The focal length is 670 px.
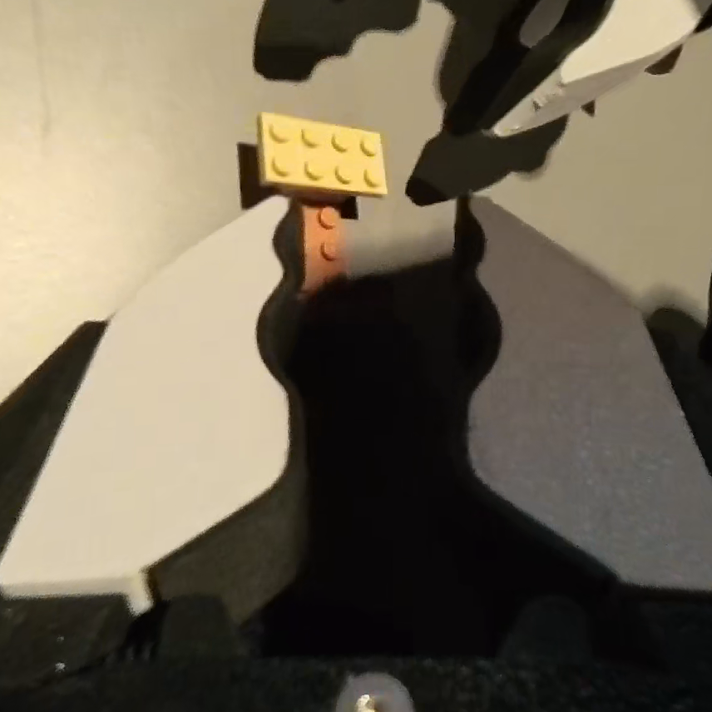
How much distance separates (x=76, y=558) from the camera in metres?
0.068

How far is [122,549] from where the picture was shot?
6.9 centimetres

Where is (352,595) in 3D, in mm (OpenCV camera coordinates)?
(0, 51, 156)

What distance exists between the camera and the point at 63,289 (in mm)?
130

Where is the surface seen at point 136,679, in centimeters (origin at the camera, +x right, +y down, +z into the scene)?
(-1.7, 2.4, 5.6)

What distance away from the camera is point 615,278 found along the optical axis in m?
0.223

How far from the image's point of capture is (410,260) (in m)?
0.176

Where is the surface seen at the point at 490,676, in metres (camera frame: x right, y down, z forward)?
(0.010, 0.024, 0.055)

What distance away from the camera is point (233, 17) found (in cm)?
15.5

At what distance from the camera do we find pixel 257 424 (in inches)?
3.15

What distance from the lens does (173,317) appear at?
0.095 m

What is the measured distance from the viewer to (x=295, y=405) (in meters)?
0.082
